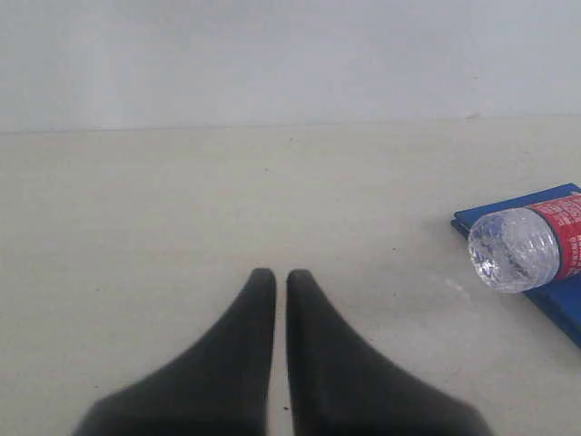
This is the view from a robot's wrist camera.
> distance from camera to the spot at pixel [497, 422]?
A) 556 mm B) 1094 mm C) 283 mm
C)
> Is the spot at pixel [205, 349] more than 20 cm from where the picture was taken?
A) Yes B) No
B)
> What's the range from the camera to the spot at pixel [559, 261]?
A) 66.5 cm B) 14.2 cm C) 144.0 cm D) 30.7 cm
D)
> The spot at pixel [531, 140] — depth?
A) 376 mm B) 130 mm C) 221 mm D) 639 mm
D)
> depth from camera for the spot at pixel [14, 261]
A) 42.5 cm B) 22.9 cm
A)
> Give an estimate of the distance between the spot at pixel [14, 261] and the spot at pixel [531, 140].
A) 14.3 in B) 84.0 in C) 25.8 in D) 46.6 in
C)
